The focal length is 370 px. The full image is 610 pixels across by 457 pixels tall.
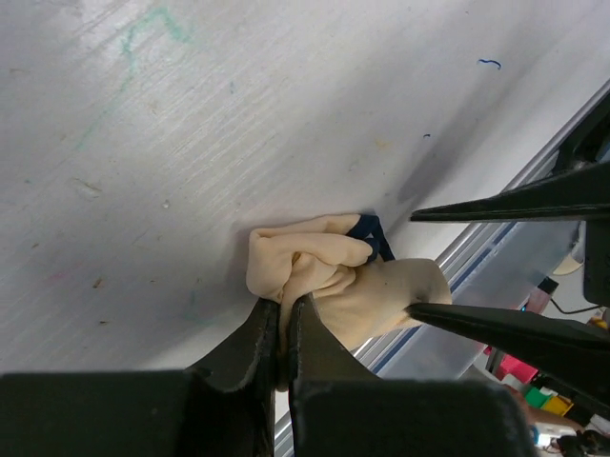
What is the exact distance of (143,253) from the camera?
0.340 ft

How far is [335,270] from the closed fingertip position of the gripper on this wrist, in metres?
0.020

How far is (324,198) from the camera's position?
14.3 cm

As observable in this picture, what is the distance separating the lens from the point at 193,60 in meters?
0.084

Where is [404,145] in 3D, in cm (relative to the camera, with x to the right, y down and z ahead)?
(4.0, -3.7, 15.9)

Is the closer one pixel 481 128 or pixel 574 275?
pixel 481 128

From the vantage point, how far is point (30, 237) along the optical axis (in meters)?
0.082

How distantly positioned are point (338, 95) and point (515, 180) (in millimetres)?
225

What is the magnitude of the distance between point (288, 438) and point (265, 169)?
0.262ft

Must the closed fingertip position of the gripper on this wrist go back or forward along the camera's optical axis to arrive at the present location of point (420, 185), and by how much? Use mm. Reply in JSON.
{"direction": "forward", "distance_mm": 41}

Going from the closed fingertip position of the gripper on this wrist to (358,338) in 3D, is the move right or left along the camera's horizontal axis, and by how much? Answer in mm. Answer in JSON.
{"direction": "right", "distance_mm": 28}

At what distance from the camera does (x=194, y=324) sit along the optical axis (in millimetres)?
135

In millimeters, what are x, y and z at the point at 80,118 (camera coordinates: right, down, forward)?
(-47, -23, 76)

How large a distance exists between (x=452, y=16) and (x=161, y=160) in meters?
0.114

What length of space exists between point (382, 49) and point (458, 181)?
0.397ft

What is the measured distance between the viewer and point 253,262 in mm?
124

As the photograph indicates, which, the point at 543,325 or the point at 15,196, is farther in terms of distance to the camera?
the point at 543,325

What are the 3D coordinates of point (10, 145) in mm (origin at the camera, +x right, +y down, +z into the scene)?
(-58, -17, 71)

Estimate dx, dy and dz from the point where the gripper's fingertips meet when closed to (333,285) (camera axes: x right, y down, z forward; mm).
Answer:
(17, -3, 3)

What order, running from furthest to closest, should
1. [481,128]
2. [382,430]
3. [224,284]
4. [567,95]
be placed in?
[567,95], [481,128], [224,284], [382,430]

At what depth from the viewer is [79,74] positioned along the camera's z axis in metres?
0.071

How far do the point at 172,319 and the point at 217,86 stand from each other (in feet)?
0.257

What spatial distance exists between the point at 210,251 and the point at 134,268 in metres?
0.024

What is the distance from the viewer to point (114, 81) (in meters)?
0.076

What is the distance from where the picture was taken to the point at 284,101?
0.106 m

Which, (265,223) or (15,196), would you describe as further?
(265,223)

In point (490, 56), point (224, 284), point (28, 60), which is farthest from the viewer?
point (490, 56)
